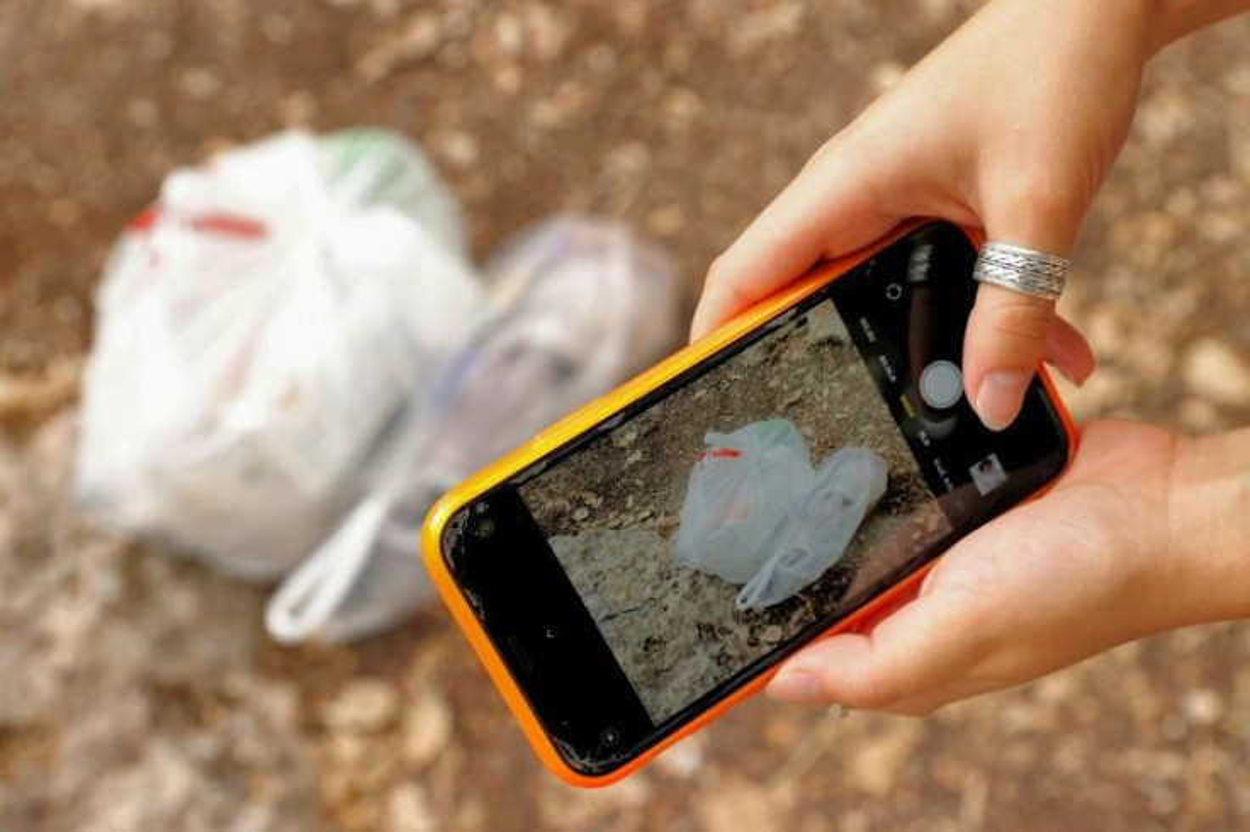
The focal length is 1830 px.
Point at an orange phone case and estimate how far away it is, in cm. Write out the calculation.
Location: (605, 413)
Opposite edges: (483, 663), (977, 235)
Size in pixels = √((977 − 483)² + (663 − 235)²) = 654 px
Actual size ≈ 15.3 cm
Distance from the camera = focal length × actual size / size in pixels = 1830 × 15.3 / 654 = 42.8 cm
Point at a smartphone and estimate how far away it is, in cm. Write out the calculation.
Location: (678, 508)
Opposite edges: (489, 671), (974, 294)
Size in pixels = √((974 − 489)² + (671 − 294)²) = 614 px
Actual size ≈ 14.7 cm
Distance from the camera = focal length × actual size / size in pixels = 1830 × 14.7 / 614 = 43.8 cm
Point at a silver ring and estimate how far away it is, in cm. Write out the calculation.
Location: (1023, 270)
Opposite edges: (977, 260), (1067, 281)
Size in pixels = √((1067 − 977)² + (281 − 260)²) = 92 px
Actual size ≈ 2.1 cm
Distance from the camera = focal length × actual size / size in pixels = 1830 × 2.1 / 92 = 41.8 cm
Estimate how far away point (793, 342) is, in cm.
43.6
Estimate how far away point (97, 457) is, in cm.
61.0
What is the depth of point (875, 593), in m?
0.45
